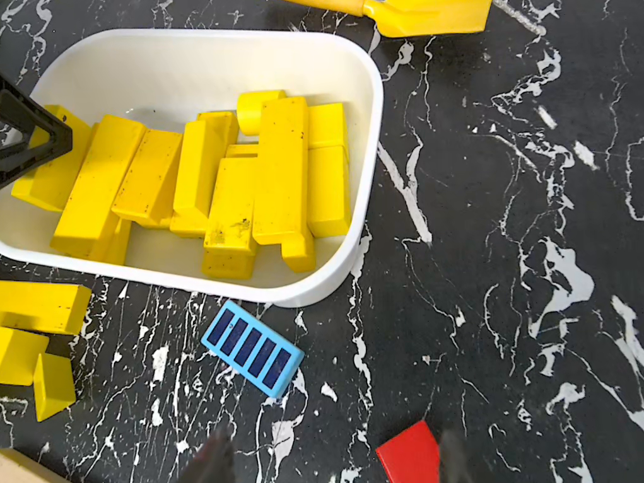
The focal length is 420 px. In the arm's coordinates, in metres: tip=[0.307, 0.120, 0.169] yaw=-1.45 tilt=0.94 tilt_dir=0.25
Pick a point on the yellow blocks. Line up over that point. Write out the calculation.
Yellow blocks: at (208, 174)
Spot straight below the gripper: (385, 444)
Error right in the image ≈ -0.108 m
Error up in the image ≈ 0.146 m
Image right, in the arm's axes = (cos(yaw), sin(yaw)) = (cos(-1.45), sin(-1.45)) = (0.121, -0.993)
Image up, in the arm's axes = (-sin(yaw), cos(yaw)) = (0.993, 0.121)
Move = error right × image right + error up × image up = -0.108 × (0.121, -0.993) + 0.146 × (0.993, 0.121) = (0.132, 0.125) m
New position = tip + move = (0.307, 0.120) + (0.132, 0.125) = (0.439, 0.245) m
Distance to move = √(0.132² + 0.125²) = 0.182 m
Lined up already (within 0.02 m)? 0.182 ≥ 0.02, so no
